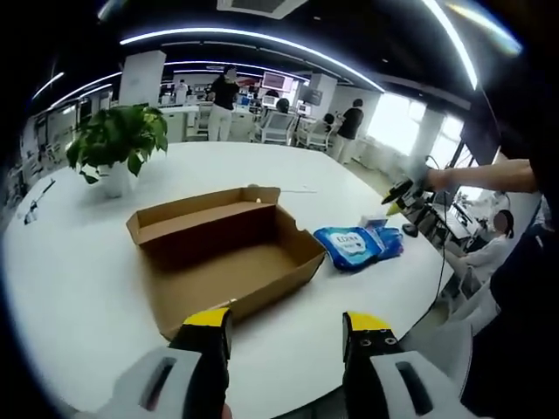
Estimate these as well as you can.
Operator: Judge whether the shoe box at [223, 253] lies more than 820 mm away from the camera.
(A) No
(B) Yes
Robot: (A) No
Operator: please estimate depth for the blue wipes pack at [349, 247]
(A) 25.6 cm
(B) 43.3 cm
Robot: (B) 43.3 cm
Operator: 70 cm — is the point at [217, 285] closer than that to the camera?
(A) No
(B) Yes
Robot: (B) Yes
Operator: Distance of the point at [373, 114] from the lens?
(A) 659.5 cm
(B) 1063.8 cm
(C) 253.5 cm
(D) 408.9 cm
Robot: (D) 408.9 cm
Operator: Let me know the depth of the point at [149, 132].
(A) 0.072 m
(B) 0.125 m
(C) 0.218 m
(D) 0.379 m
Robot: (D) 0.379 m
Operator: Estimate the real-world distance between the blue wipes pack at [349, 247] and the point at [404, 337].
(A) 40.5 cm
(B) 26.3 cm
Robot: (B) 26.3 cm
